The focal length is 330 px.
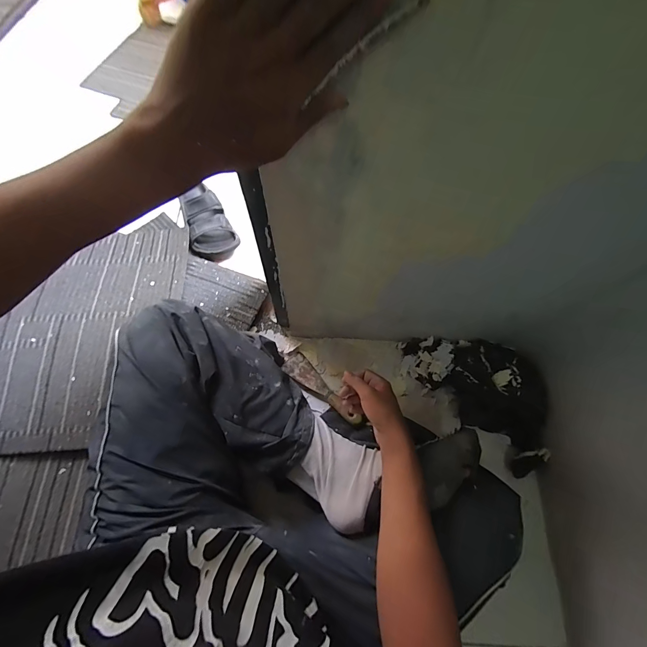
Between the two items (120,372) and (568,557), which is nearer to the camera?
(120,372)

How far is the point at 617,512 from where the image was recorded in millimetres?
514

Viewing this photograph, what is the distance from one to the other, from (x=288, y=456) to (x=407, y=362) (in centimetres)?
33.0

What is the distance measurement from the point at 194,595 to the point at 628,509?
61.4 cm

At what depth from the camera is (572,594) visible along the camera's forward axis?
0.543 metres

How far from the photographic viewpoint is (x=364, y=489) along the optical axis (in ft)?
1.594

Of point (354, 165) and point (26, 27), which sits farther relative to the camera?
point (26, 27)

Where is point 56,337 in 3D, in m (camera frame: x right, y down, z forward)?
(-0.557, 0.028, 0.689)

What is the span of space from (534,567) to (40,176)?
2.870 ft

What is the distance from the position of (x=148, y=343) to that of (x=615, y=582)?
0.782m

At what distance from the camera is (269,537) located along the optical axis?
1.575ft

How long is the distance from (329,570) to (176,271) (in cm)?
66.0

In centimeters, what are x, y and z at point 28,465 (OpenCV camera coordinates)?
(-55.1, 26.5, 61.6)

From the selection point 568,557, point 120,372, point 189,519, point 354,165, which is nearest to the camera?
point 354,165

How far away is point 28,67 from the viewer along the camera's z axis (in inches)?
49.84

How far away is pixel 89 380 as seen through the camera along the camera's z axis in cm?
65.6

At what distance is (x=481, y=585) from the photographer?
0.452 metres

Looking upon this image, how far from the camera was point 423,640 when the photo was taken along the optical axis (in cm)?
36.3

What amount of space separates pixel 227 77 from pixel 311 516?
1.882 feet

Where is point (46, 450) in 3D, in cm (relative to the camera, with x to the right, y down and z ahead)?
(-51.4, 23.5, 61.2)

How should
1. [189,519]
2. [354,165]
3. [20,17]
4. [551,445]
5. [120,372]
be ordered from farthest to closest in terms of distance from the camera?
[20,17], [551,445], [120,372], [189,519], [354,165]

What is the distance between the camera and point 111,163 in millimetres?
223

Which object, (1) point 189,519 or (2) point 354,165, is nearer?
(2) point 354,165
